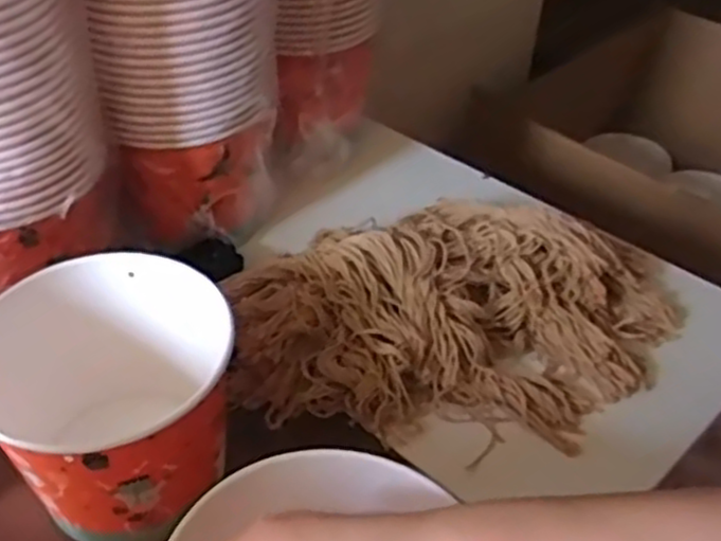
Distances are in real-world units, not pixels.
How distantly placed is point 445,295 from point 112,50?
315mm

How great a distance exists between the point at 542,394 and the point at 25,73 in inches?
17.02

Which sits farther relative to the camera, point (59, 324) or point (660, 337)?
point (660, 337)

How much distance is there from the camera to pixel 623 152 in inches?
71.68

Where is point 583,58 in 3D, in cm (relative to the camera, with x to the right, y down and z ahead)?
(47.2, -44.5, 176.6)

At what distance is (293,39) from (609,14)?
108.1 cm

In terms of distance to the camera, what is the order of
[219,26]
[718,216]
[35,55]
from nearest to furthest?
[35,55]
[219,26]
[718,216]

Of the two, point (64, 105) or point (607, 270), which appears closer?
point (64, 105)

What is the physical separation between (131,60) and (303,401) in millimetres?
287

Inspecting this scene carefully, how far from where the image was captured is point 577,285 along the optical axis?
0.672m

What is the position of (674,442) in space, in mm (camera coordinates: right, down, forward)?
(242, 134, 610)

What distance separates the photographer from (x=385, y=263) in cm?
64.8

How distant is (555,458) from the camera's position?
57.8cm

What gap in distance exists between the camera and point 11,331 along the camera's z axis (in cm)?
48.5

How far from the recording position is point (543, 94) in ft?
6.054

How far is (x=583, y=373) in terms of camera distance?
63.8 cm

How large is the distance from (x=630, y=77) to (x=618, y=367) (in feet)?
4.145

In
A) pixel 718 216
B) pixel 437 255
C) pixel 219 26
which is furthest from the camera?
pixel 718 216

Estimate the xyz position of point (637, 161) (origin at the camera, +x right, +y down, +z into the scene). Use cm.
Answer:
(60.6, -23.3, 180.6)

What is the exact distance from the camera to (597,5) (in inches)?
64.08

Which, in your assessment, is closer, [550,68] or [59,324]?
[59,324]

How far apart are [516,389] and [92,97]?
390 millimetres

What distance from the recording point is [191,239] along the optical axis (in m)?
0.729
